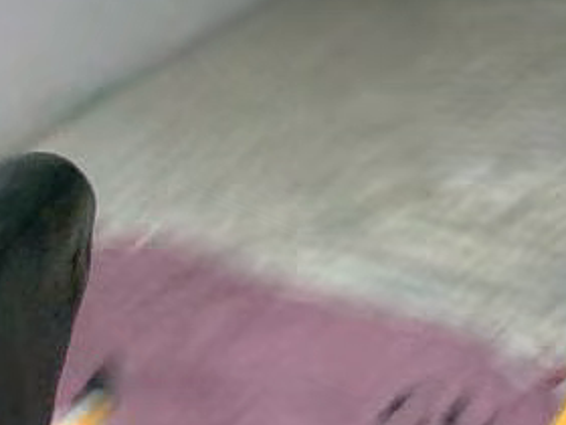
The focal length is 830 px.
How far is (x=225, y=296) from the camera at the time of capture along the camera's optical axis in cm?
85.9

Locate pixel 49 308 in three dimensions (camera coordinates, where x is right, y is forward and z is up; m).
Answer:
(-0.025, 0.090, -0.010)

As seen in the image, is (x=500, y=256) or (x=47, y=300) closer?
(x=47, y=300)

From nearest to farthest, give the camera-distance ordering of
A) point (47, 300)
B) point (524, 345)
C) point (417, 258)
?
1. point (47, 300)
2. point (524, 345)
3. point (417, 258)

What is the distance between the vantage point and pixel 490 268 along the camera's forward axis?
777mm

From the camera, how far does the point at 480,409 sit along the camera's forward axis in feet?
1.981

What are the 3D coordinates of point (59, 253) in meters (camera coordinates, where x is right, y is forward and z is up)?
(-0.025, 0.092, -0.004)

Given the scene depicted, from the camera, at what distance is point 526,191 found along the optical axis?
0.861 m

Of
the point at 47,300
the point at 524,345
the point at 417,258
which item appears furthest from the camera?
the point at 417,258

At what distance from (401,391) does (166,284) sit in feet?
1.155

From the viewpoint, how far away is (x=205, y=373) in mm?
757

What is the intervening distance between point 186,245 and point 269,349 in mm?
305

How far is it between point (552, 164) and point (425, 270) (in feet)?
0.657

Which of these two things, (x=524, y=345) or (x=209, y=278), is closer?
(x=524, y=345)

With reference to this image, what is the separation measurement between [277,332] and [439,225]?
220mm

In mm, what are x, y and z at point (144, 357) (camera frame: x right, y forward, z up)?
(-134, 815, -138)

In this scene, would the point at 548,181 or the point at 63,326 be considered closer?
the point at 63,326

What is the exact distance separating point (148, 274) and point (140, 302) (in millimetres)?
53

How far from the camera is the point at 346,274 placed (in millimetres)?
852

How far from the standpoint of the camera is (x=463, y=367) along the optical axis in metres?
0.642

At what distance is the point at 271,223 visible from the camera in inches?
39.02

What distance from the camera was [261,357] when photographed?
743 millimetres

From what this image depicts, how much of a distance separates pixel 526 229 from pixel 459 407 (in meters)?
0.256
